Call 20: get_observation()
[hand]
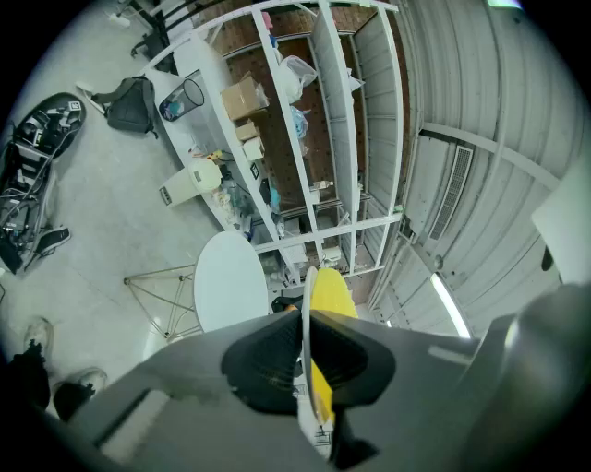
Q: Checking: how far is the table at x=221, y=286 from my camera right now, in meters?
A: Approx. 0.42 m
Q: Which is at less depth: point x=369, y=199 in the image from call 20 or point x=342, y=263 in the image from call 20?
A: Point x=369, y=199 in the image from call 20
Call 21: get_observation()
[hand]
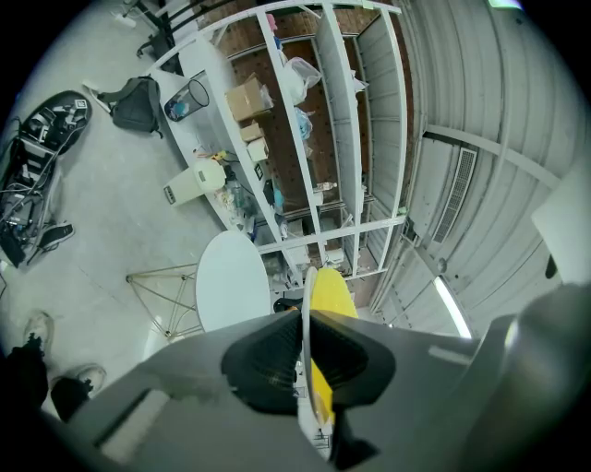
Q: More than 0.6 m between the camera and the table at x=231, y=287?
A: No
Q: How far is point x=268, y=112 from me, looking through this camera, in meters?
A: Approx. 0.77 m
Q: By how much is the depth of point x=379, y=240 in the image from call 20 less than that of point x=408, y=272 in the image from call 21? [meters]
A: 0.85 m
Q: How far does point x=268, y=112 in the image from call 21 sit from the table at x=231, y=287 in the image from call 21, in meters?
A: Approx. 1.12 m
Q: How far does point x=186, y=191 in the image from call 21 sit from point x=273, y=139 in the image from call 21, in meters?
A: Approx. 1.06 m
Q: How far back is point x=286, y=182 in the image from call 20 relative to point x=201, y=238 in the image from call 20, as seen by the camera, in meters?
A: Approx. 0.57 m
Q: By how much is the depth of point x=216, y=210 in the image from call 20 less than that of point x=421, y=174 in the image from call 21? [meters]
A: 0.20 m
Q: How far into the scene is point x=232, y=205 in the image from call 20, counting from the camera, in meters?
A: Approx. 1.34 m
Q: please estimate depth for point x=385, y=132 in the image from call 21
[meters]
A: Approx. 0.98 m
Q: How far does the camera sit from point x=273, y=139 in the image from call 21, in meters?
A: Approx. 1.31 m
